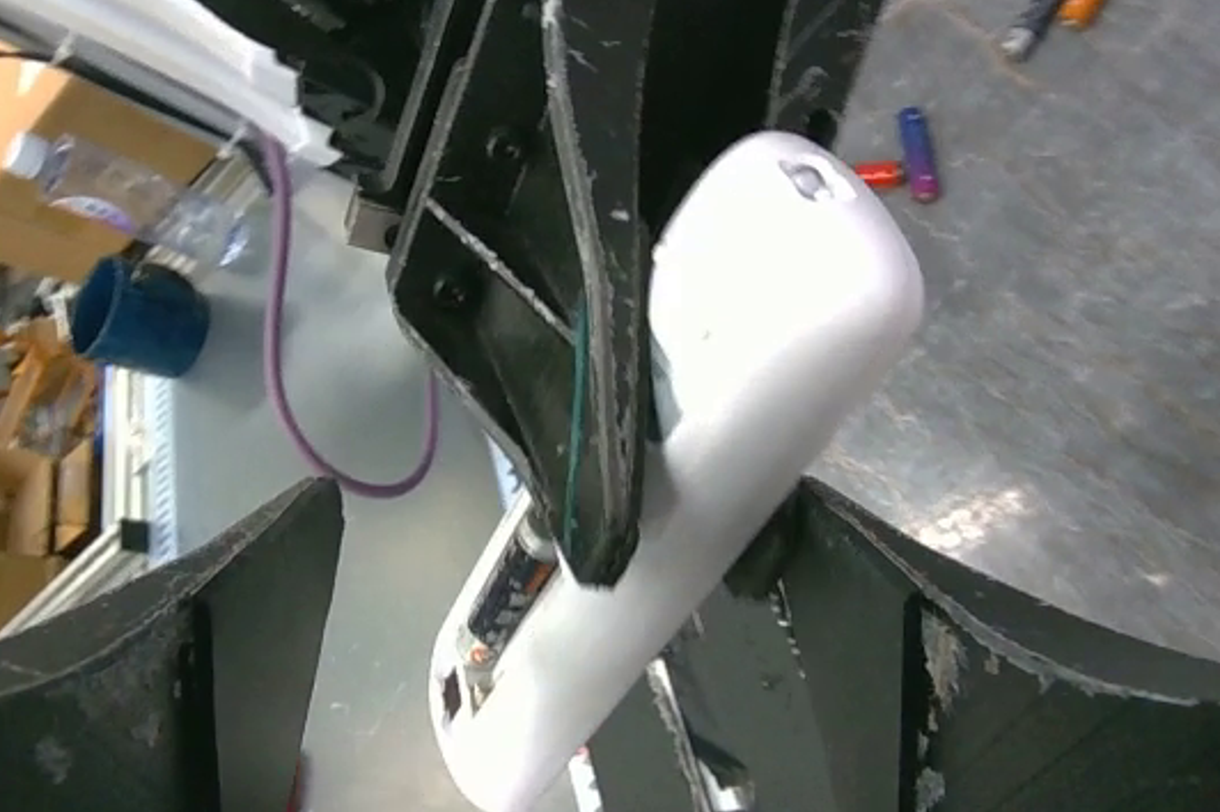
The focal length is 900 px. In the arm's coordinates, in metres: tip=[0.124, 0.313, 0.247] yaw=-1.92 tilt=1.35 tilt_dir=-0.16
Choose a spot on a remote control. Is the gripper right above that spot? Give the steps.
Remote control: at (767, 407)
Going straight down, the gripper lands at: (553, 491)
Error right in the picture ≈ 0.045 m
Error up in the picture ≈ 0.002 m
Picture right, in the arm's axes = (cos(yaw), sin(yaw)) = (cos(-1.92), sin(-1.92)) = (-0.342, -0.940)
Picture up, in the arm's axes = (-sin(yaw), cos(yaw)) = (0.940, -0.342)
Move = error right × picture right + error up × picture up = 0.045 × (-0.342, -0.940) + 0.002 × (0.940, -0.342) = (-0.014, -0.043) m
New position = tip + move = (0.124, 0.313) + (-0.014, -0.043) = (0.110, 0.270) m
Length of the move = √((-0.014)² + (-0.043)²) = 0.045 m
Lined up (within 0.02 m)? 0.045 ≥ 0.02, so no
